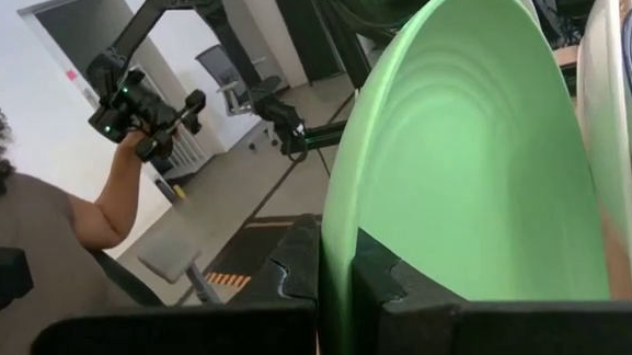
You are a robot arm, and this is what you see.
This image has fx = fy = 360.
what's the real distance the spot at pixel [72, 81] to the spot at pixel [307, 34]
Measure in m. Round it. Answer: 2.4
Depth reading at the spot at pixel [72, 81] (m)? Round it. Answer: 2.9
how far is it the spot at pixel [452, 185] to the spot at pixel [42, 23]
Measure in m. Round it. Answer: 3.8
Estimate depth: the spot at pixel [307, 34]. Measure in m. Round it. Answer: 4.0
